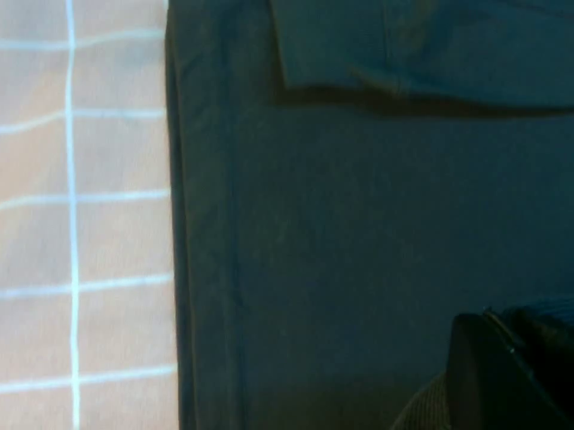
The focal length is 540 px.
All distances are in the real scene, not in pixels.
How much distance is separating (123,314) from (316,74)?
136mm

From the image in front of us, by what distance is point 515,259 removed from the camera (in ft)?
0.80

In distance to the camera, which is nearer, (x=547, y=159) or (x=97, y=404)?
(x=97, y=404)

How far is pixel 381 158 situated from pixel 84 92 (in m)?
0.14

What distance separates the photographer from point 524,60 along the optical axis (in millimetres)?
256

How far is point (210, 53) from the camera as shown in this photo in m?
0.26

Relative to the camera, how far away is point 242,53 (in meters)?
0.26

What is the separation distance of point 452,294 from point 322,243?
2.43 inches

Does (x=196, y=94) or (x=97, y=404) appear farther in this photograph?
(x=196, y=94)

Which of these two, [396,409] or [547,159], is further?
[547,159]

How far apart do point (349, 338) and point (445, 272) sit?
0.172 ft

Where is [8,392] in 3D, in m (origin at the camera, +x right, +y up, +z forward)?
(-0.115, -0.074, 0.226)

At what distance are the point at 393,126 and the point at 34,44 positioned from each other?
173mm

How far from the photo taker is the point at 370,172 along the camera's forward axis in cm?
24.9

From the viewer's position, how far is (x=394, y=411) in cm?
22.6

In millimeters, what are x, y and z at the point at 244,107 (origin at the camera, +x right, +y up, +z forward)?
(-20, 50, 253)

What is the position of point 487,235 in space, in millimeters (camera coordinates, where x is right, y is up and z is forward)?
(91, -9, 245)

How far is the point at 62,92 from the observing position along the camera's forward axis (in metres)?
0.26

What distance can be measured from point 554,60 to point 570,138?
38 millimetres

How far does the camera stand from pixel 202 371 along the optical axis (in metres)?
0.23

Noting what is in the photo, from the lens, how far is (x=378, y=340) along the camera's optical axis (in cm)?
23.2
